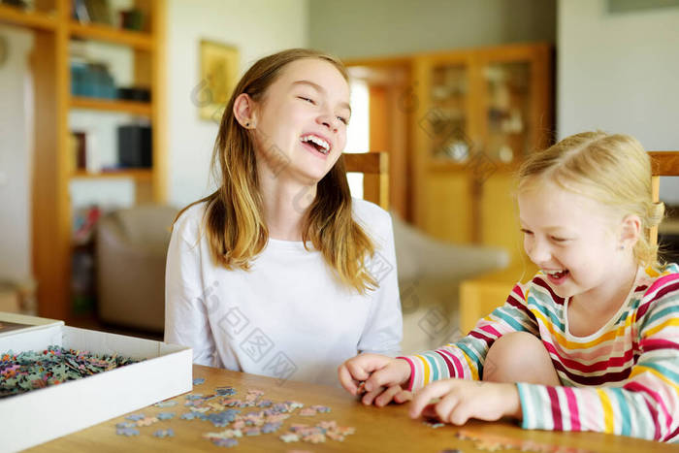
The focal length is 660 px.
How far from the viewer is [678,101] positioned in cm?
459

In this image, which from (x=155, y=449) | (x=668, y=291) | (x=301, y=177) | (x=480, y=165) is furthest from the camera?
(x=480, y=165)

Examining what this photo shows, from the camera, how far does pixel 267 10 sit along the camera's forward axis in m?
6.01

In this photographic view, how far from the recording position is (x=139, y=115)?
4820 mm

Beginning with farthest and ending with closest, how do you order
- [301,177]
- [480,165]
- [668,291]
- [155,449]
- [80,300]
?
1. [480,165]
2. [80,300]
3. [301,177]
4. [668,291]
5. [155,449]

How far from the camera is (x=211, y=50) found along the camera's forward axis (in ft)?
17.6

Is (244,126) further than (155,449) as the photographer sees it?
Yes

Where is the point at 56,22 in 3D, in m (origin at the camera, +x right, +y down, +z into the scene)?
(-1.72, -1.24, 4.02)

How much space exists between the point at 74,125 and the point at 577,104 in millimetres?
3629

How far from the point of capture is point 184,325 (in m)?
1.33

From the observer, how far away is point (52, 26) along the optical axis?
4.00 meters

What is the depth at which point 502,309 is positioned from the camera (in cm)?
110

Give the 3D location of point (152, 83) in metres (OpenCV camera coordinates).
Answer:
(-1.32, -1.01, 4.68)

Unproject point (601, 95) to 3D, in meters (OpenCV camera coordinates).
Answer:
(1.94, -0.97, 4.90)

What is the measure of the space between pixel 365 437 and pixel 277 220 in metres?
0.72

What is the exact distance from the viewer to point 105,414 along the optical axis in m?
0.79

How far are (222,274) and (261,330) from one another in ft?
0.45

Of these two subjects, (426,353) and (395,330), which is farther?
(395,330)

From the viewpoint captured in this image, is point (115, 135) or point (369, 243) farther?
point (115, 135)

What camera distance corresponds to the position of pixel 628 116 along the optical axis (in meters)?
4.81

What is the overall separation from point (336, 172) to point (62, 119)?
10.5 feet

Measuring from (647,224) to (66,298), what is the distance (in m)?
3.95

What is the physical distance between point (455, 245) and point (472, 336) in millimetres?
3632
